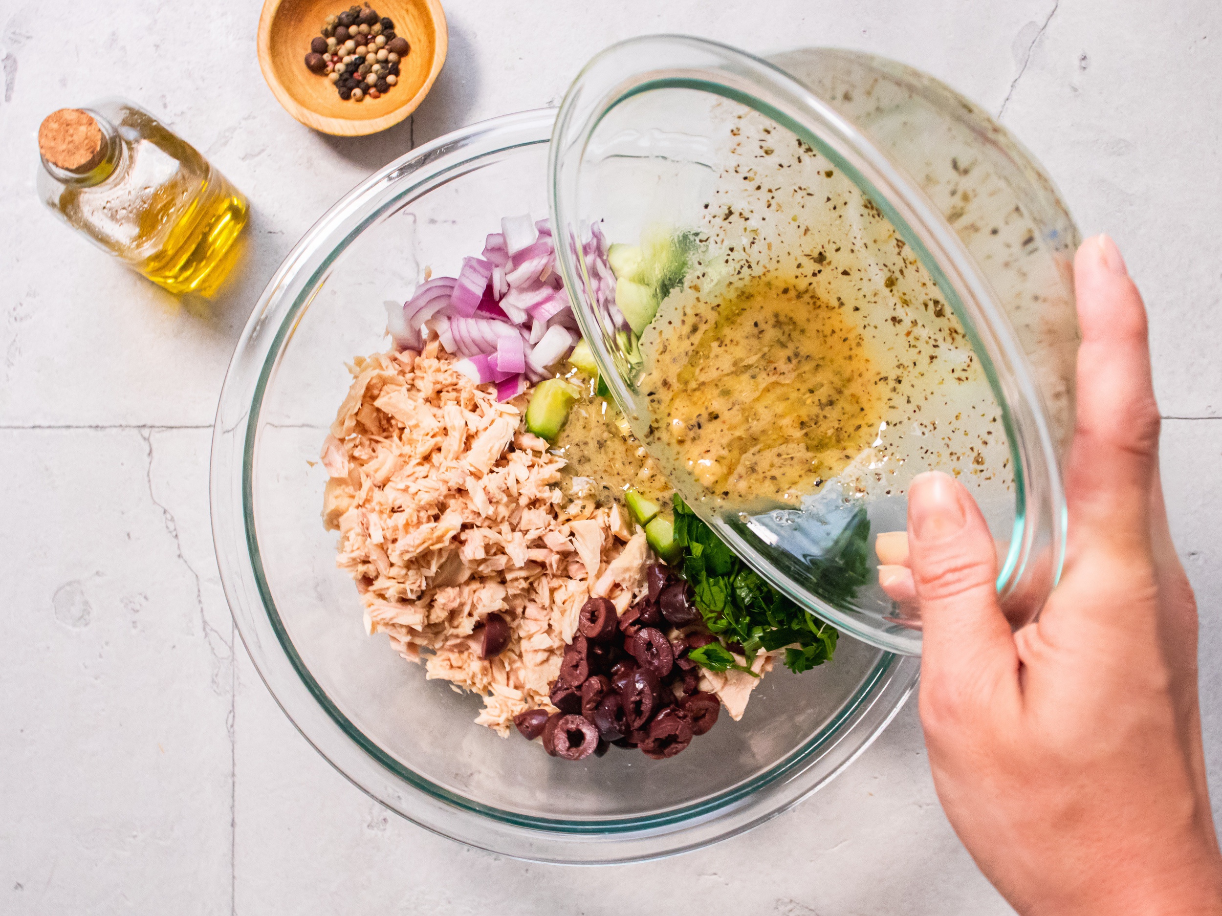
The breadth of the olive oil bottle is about 5 cm.
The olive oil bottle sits 38 cm from the camera.
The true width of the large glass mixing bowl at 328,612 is 24 cm.
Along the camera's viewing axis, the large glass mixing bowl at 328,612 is 39 cm out.
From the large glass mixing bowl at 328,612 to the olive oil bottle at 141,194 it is 16 cm.
